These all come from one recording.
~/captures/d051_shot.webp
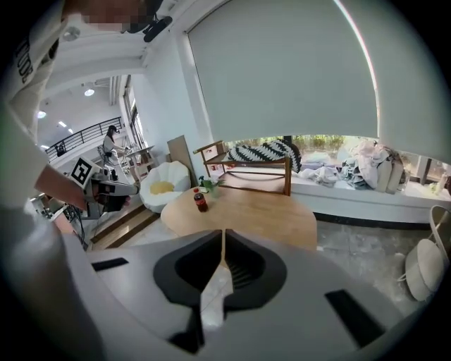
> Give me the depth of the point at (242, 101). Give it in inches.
36.5 inches
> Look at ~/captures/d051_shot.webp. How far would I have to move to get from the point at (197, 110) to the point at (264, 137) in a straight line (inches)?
34.5 inches
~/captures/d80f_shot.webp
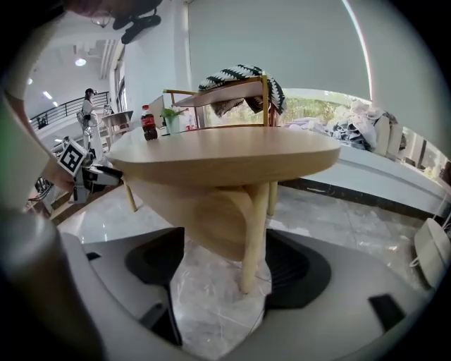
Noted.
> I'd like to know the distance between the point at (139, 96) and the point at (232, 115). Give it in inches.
74.6 inches
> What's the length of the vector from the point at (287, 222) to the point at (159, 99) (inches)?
76.2 inches
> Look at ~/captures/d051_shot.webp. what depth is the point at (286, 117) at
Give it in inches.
30.4 inches
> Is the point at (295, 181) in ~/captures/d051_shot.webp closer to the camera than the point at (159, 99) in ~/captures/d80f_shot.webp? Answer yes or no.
yes
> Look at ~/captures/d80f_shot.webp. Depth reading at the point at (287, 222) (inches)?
20.0 inches
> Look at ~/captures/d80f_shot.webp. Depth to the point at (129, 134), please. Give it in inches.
51.2 inches
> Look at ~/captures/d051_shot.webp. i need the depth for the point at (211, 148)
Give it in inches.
55.0 inches
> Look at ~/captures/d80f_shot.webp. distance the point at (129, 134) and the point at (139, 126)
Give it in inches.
19.4 inches
